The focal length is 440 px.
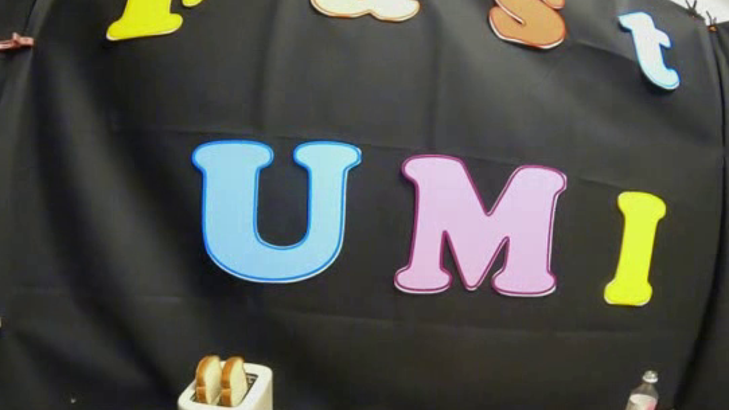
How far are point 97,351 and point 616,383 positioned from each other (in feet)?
3.871

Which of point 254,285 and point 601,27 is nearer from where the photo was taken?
point 254,285

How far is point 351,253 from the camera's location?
0.817 meters

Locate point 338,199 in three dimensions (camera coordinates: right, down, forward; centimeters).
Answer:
(-5.0, -1.3, 82.6)

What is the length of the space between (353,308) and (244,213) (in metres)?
0.298

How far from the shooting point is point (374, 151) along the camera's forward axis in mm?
843

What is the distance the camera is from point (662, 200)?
0.881 metres

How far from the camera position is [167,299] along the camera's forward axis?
30.29 inches

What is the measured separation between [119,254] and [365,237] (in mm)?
495

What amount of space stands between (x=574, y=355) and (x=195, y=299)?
812mm

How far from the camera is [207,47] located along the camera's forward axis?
0.832m

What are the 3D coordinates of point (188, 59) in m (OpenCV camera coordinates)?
(-0.362, -0.369, 0.825)

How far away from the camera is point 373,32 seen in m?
0.873

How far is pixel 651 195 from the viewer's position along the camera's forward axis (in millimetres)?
883

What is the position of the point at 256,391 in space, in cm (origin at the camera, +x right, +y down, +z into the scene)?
(-18.2, 35.4, 64.5)

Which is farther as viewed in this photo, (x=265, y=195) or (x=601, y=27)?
(x=601, y=27)

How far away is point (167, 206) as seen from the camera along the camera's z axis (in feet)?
2.621

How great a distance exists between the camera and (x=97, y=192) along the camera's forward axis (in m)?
0.762

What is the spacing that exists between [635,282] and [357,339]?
66.0 centimetres

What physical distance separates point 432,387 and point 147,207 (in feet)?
2.337
